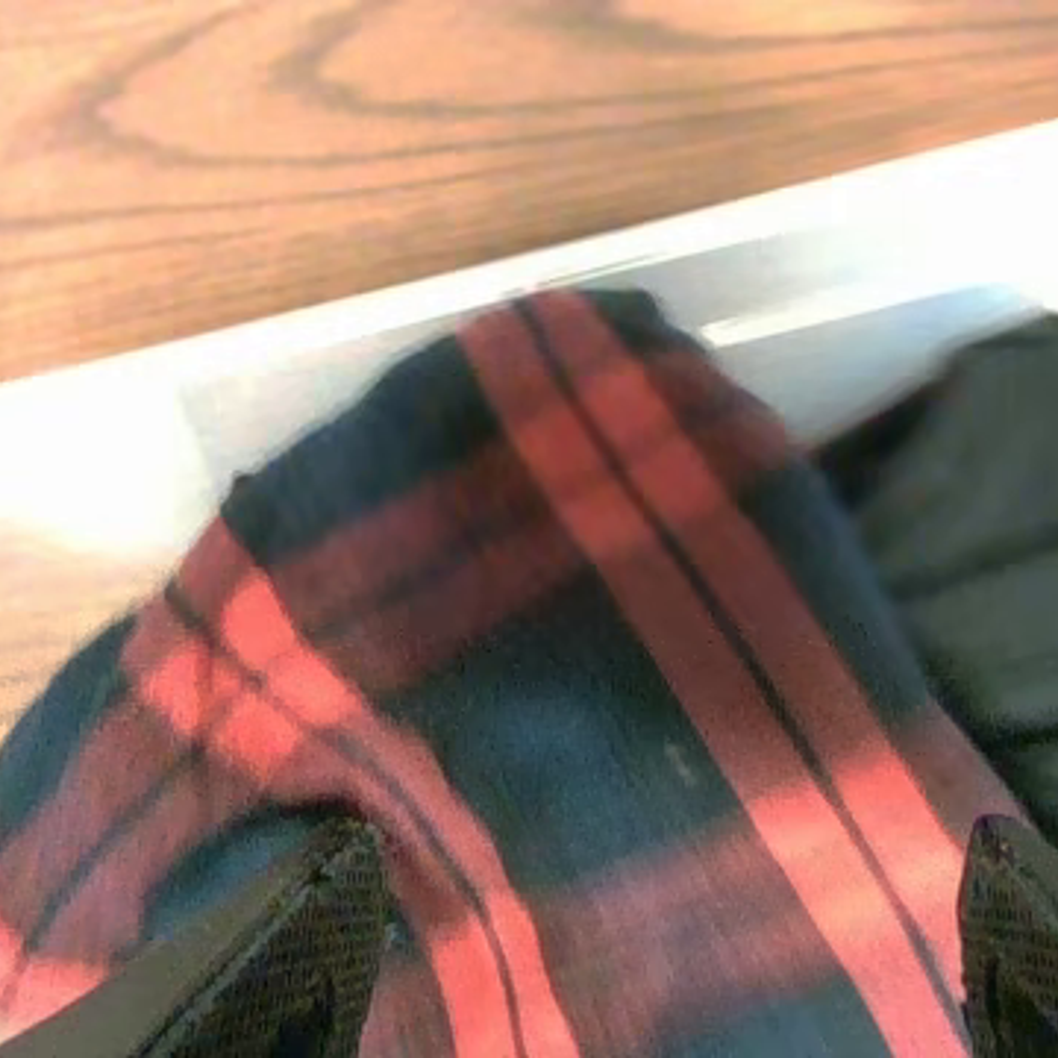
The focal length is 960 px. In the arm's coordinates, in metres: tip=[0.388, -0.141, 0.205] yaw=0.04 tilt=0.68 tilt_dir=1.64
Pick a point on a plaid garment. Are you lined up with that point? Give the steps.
Plaid garment: pixel (645, 677)
Going straight down, the gripper lands at: (651, 815)
Offset right in the image ≈ -0.002 m
Offset up in the image ≈ 0.024 m
Image right, in the arm's axes = (cos(yaw), sin(yaw)) = (cos(0.04), sin(0.04)) = (0.999, 0.040)
Image up, in the arm's axes = (-sin(yaw), cos(yaw)) = (-0.040, 0.999)
Move = offset right × image right + offset up × image up = -0.002 × (0.999, 0.040) + 0.024 × (-0.040, 0.999) = (-0.003, 0.024) m
Target = tip + move = (0.388, -0.141) + (-0.003, 0.024) = (0.385, -0.117) m
Distance to move = √((-0.003)² + 0.024²) = 0.024 m
Lined up (within 0.02 m)? 0.024 ≥ 0.02, so no
